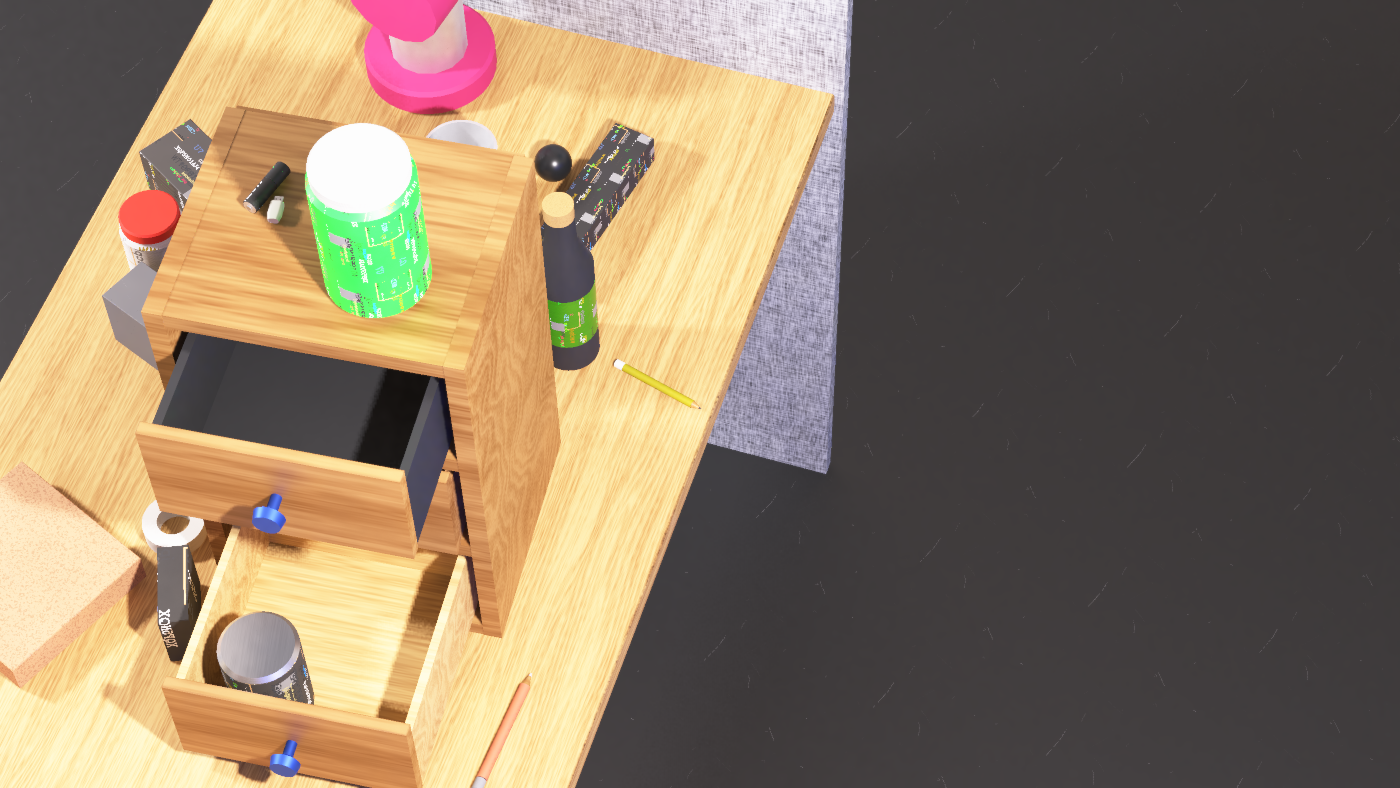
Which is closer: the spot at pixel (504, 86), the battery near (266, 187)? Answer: The battery near (266, 187).
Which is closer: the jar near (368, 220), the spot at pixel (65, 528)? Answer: The jar near (368, 220).
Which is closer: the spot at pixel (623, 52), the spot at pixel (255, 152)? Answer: The spot at pixel (255, 152).
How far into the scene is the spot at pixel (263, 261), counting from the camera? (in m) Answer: 2.35 m.
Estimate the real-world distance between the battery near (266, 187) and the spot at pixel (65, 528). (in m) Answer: 0.49 m.
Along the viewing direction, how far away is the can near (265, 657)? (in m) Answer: 2.50 m.
